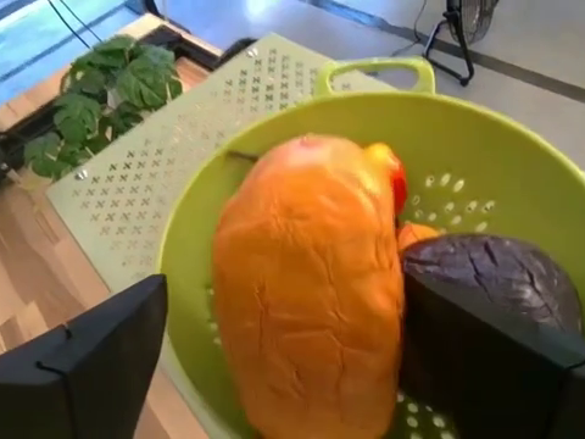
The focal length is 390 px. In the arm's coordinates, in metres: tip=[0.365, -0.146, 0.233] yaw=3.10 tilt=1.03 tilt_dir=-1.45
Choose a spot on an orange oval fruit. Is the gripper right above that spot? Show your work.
Orange oval fruit: at (308, 287)
Where the gripper would land: (293, 287)
Offset right in the image ≈ 0.005 m
Offset up in the image ≈ -0.009 m
Image right, in the arm's axes = (cos(yaw), sin(yaw)) = (cos(3.10), sin(3.10)) = (-0.999, 0.042)
Image up, in the arm's axes = (-sin(yaw), cos(yaw)) = (-0.042, -0.999)
Move = offset right · image right + offset up · image up = 0.005 · (-0.999, 0.042) + (-0.009) · (-0.042, -0.999) = (-0.005, 0.009) m
New position = tip + move = (0.365, -0.146) + (-0.005, 0.009) = (0.360, -0.137) m
Length of the move = √((-0.005)² + 0.009²) = 0.010 m
Lined up (within 0.02 m)? 0.010 < 0.02, so yes
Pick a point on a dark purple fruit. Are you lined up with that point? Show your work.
Dark purple fruit: at (491, 287)
Where the gripper would land: (293, 287)
Offset right in the image ≈ 0.052 m
Offset up in the image ≈ -0.002 m
Image right, in the arm's axes = (cos(yaw), sin(yaw)) = (cos(3.10), sin(3.10)) = (-0.999, 0.042)
Image up, in the arm's axes = (-sin(yaw), cos(yaw)) = (-0.042, -0.999)
Move = offset right · image right + offset up · image up = 0.052 · (-0.999, 0.042) + (-0.002) · (-0.042, -0.999) = (-0.052, 0.004) m
New position = tip + move = (0.365, -0.146) + (-0.052, 0.004) = (0.313, -0.142) m
Length of the move = √((-0.052)² + 0.004²) = 0.052 m
Lined up (within 0.02 m)? 0.052 ≥ 0.02, so no
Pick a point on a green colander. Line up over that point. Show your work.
Green colander: at (195, 222)
Where the gripper would land: (293, 287)
Offset right in the image ≈ -0.044 m
Offset up in the image ≈ 0.048 m
Image right, in the arm's axes = (cos(yaw), sin(yaw)) = (cos(3.10), sin(3.10)) = (-0.999, 0.042)
Image up, in the arm's axes = (-sin(yaw), cos(yaw)) = (-0.042, -0.999)
Move = offset right · image right + offset up · image up = -0.044 · (-0.999, 0.042) + 0.048 · (-0.042, -0.999) = (0.042, -0.050) m
New position = tip + move = (0.365, -0.146) + (0.042, -0.050) = (0.407, -0.196) m
Length of the move = √(0.042² + (-0.050)²) = 0.065 m
Already lined up (within 0.02 m)? 0.065 ≥ 0.02, so no
